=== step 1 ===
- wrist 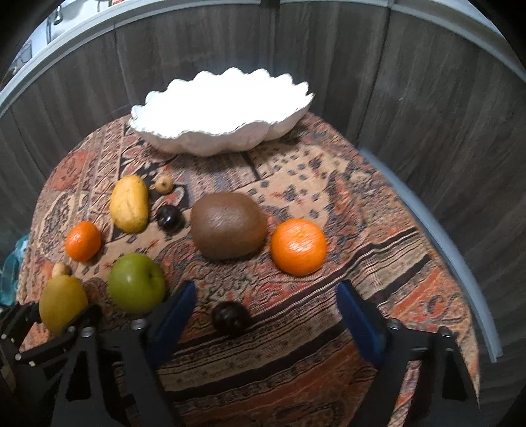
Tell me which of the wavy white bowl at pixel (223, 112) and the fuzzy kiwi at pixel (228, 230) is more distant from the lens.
My answer is the wavy white bowl.
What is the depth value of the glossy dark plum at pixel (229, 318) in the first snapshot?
Its depth is about 12.6 cm.
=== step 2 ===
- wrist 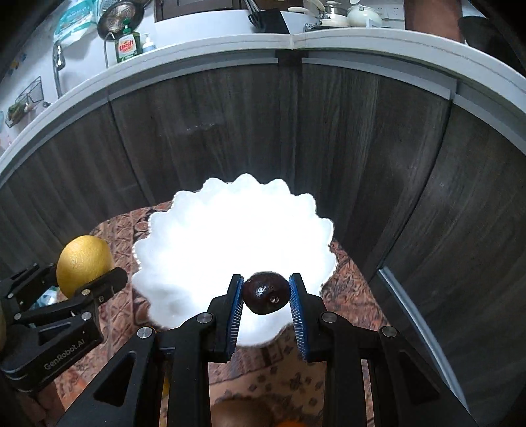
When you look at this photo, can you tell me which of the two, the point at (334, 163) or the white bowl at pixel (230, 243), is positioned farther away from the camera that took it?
It would be the point at (334, 163).
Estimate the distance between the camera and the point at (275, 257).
31.1 cm, roughly.
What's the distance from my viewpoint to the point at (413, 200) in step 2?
About 23.9 cm from the camera.
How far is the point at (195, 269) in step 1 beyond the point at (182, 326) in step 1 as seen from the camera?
8.4 cm behind.
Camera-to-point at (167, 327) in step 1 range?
The depth is 6.9 cm.
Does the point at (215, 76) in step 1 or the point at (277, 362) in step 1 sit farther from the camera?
Probably the point at (215, 76) in step 1.
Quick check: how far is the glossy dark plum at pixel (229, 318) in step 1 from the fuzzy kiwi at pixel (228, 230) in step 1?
The distance is about 6.2 cm.
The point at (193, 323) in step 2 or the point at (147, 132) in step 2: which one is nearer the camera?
The point at (193, 323) in step 2 is nearer the lens.
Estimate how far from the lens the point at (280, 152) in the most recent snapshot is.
The depth is 55.1 cm.
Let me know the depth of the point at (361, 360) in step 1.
It's about 11.6 cm away.
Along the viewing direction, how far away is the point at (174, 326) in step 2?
I'd say 19.3 cm.
